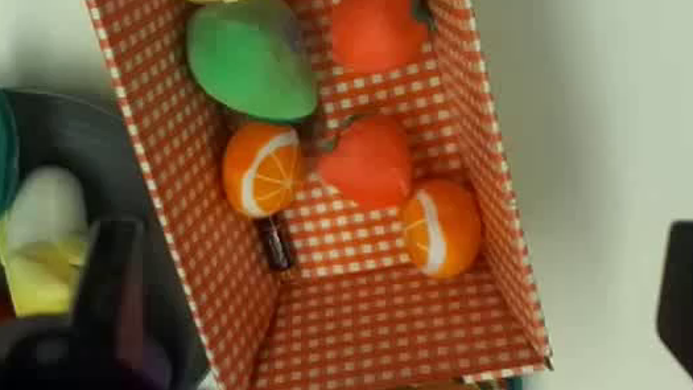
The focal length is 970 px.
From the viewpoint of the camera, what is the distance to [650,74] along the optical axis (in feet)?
1.891

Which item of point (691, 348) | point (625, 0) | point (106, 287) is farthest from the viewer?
point (625, 0)

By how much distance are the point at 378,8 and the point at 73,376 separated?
1.369 ft

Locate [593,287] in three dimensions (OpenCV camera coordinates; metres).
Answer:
(0.151, 0.056, 0.637)

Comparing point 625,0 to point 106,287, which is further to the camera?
point 625,0

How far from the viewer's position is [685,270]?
160mm

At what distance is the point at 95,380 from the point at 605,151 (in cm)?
52.3

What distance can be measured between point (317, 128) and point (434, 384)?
161 millimetres

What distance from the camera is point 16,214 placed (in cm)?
57.6

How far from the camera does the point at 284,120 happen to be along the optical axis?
548 mm

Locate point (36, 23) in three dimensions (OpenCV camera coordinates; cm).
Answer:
(-19.2, -10.6, 57.4)

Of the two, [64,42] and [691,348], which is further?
[64,42]

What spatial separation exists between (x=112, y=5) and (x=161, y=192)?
0.103m

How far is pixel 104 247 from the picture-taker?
14.0 cm

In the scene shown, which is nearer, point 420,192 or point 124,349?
point 124,349

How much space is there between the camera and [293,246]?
0.617m

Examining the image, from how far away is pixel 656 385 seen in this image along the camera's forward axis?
665mm

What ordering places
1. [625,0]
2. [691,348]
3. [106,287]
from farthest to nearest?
[625,0], [691,348], [106,287]

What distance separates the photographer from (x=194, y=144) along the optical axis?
1.806 ft

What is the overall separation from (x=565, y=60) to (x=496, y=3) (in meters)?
0.052

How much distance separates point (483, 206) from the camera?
1.841 ft

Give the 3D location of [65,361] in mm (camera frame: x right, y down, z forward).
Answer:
(-33, 19, 111)

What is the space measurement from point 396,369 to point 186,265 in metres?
0.128
